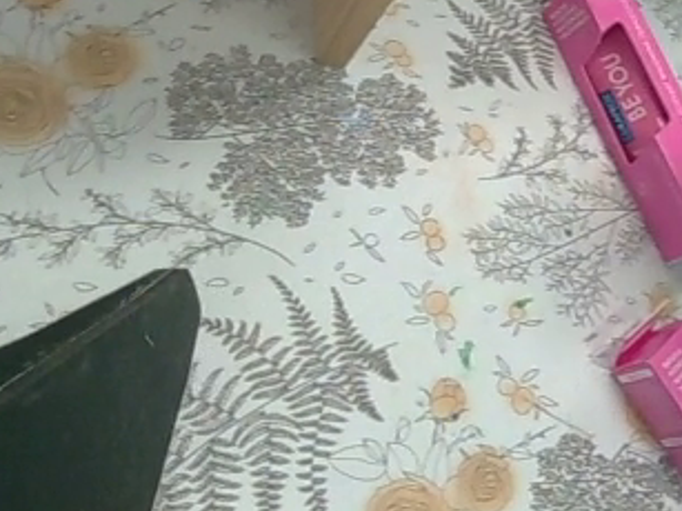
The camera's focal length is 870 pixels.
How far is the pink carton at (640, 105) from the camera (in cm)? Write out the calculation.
True size: about 4.8 cm
Edge pixels: (597, 127), (679, 87)
Apparent size = sqrt((679 - 597)^2 + (127 - 87)^2) = 91 px
Distance = focal length * true size / apparent size = 870 * 4.8 / 91 = 45.9 cm
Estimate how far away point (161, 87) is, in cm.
38.2
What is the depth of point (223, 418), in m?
0.345
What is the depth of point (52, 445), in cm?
9.9
